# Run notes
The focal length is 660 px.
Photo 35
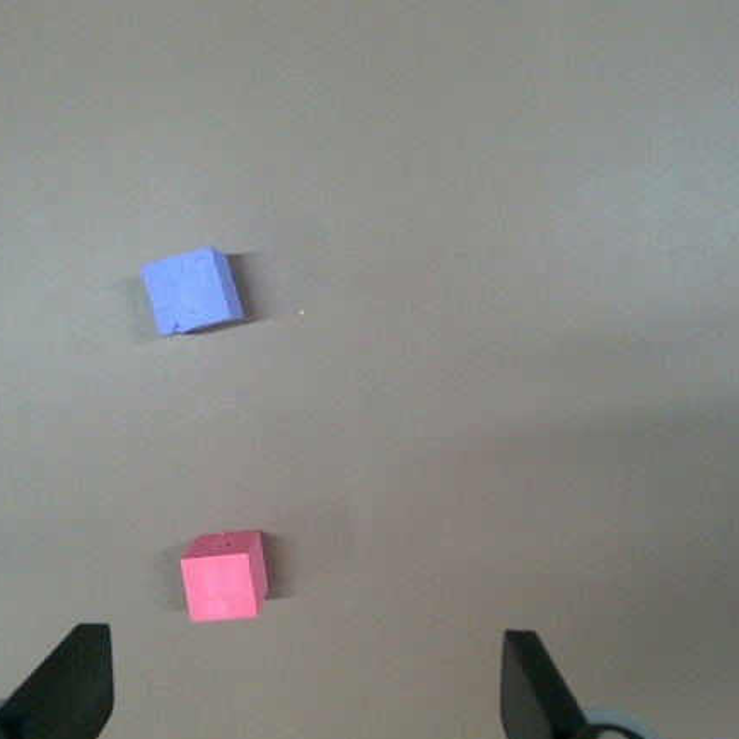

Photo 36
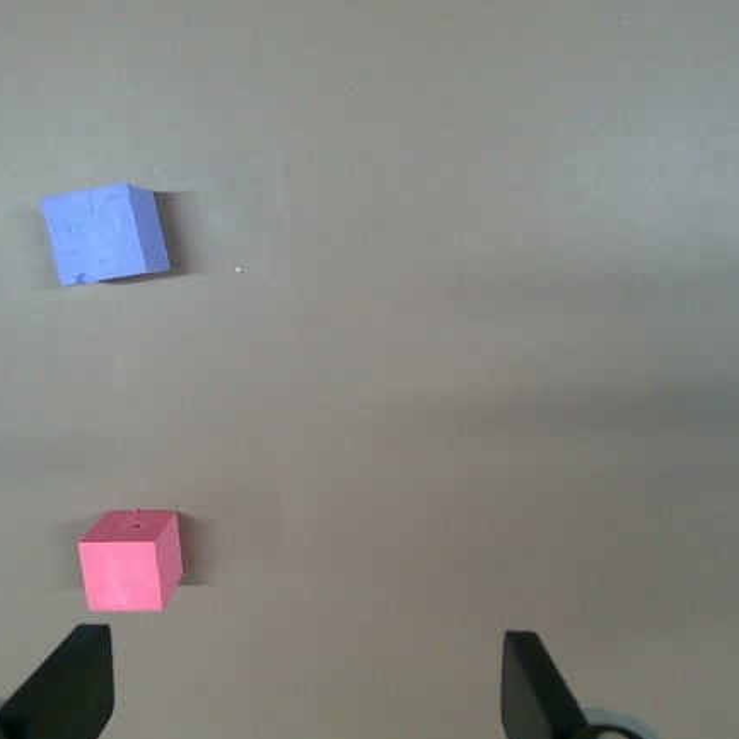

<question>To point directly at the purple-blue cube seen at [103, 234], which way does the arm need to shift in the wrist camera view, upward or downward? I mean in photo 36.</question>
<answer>up</answer>
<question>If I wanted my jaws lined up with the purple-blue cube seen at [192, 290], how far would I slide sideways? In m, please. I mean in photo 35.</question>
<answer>0.119 meters left</answer>
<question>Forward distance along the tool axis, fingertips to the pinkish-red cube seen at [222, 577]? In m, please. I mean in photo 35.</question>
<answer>0.402 meters</answer>
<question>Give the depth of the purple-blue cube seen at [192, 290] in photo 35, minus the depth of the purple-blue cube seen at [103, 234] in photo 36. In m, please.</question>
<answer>0.092 meters</answer>
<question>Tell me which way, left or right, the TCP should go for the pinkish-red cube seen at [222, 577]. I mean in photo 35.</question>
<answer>left</answer>
